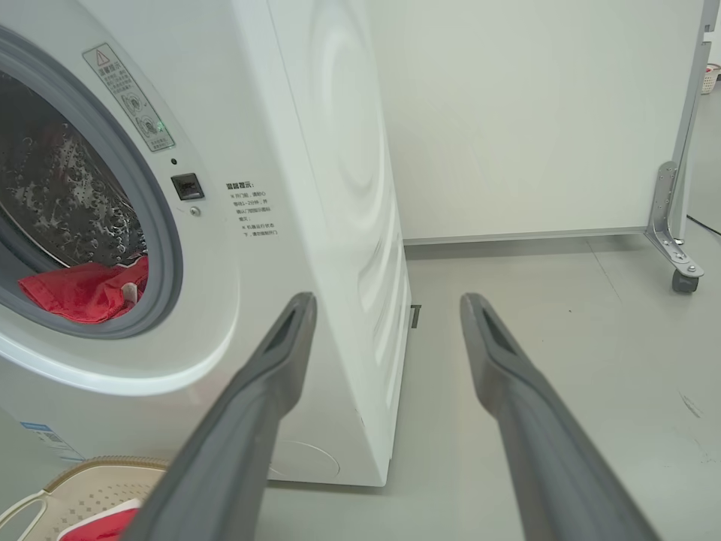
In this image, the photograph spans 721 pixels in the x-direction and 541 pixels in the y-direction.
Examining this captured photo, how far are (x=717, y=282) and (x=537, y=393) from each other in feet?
3.049

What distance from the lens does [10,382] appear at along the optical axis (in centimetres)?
48.2

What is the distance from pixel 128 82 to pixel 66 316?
295 mm

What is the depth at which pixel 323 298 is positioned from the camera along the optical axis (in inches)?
12.08

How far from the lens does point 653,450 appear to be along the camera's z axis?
1.540ft

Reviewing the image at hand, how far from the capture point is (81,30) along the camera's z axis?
23.5cm

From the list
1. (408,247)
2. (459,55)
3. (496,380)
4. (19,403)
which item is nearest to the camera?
(496,380)

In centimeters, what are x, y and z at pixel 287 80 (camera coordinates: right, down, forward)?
(-5.2, -13.4, 25.8)

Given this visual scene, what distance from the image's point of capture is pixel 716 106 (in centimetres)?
159.9

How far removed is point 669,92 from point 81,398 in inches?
40.30

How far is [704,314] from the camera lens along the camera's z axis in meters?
0.642

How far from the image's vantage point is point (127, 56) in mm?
229

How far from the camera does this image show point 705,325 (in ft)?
2.040

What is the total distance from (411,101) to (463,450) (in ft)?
2.066

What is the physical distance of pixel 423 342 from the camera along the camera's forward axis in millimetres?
722

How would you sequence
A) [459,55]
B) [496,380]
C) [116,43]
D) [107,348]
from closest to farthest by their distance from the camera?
[496,380]
[116,43]
[107,348]
[459,55]

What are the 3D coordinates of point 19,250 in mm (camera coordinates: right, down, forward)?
(-410, -24, 441)

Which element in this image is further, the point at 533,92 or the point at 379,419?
the point at 533,92

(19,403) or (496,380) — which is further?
(19,403)

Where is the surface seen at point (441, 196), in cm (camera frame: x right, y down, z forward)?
(18.5, -17.0, 84.1)

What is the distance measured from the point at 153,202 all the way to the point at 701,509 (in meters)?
0.664

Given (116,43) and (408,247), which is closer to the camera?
(116,43)

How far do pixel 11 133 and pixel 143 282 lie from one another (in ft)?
0.876
